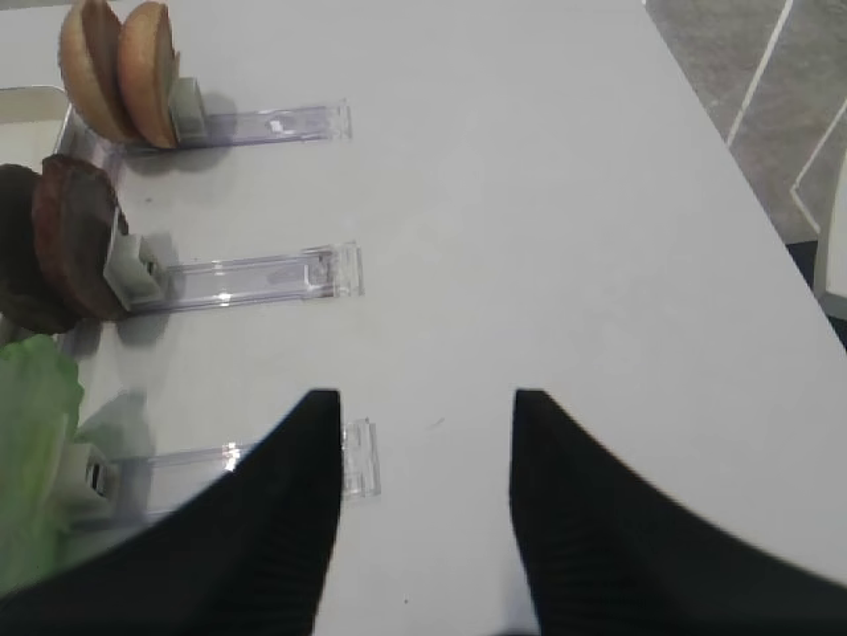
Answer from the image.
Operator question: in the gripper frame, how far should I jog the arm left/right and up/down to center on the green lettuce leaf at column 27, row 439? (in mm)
164 left, 79 down
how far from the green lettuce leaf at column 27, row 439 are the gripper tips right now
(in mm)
225
